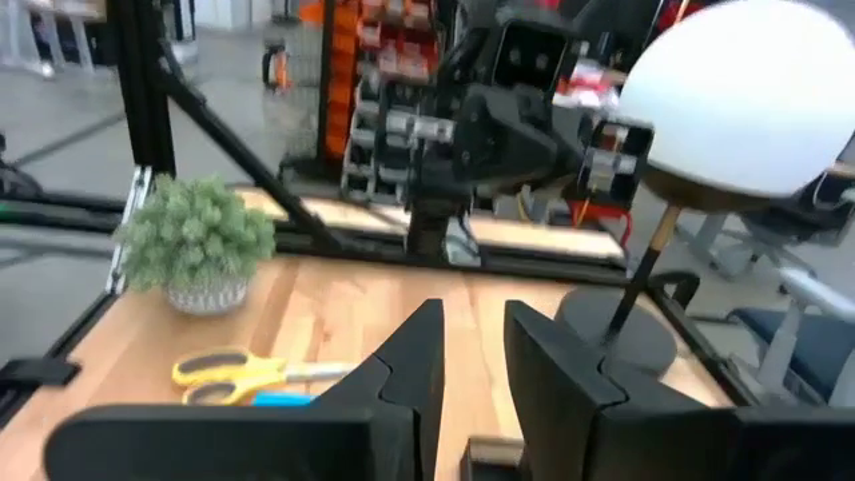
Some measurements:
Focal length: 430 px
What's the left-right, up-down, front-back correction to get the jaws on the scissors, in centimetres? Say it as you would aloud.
Left: twenty-one centimetres / down: twenty-one centimetres / forward: twenty-five centimetres
